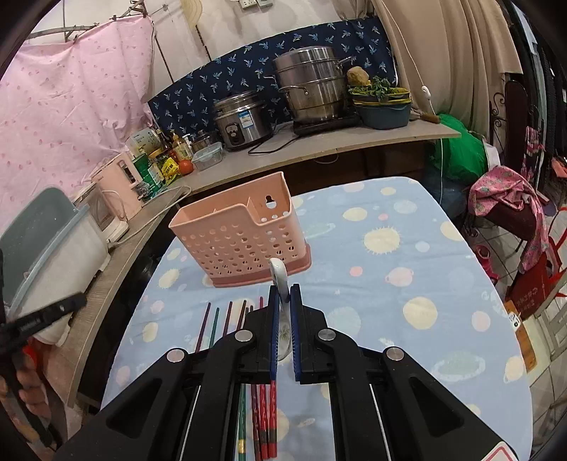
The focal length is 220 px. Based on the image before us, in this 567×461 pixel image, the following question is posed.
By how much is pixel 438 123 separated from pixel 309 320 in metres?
0.957

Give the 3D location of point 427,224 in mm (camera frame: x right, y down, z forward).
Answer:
(251, -25, 328)

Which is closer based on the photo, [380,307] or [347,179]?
[380,307]

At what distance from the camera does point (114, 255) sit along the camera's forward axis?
0.509 m

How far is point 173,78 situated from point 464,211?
1.861 metres

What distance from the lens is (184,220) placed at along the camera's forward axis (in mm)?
347

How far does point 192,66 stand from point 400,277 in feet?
4.824

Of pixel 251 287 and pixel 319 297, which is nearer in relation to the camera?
pixel 319 297

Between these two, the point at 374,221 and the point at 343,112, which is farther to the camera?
the point at 343,112

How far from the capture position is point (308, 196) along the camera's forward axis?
0.517 meters

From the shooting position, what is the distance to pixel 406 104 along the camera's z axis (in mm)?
587

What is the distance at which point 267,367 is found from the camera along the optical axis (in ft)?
0.202

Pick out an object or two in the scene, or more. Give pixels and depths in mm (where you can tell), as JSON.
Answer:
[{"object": "pink kettle", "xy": [115, 181], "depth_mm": 625}, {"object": "rice cooker", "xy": [243, 119], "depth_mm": 846}, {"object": "white ceramic spoon", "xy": [278, 275]}, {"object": "pink perforated basket", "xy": [245, 245], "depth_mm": 313}, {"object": "counter", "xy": [319, 149], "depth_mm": 666}, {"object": "steel steamer pot", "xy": [312, 85], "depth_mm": 672}]

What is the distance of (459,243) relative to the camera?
0.274 meters

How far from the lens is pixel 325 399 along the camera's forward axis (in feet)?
0.625

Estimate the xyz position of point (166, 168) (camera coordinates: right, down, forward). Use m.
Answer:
(-0.617, -0.364, 0.981)

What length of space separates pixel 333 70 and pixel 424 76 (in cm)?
53.3

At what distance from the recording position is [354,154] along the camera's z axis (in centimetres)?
74.5
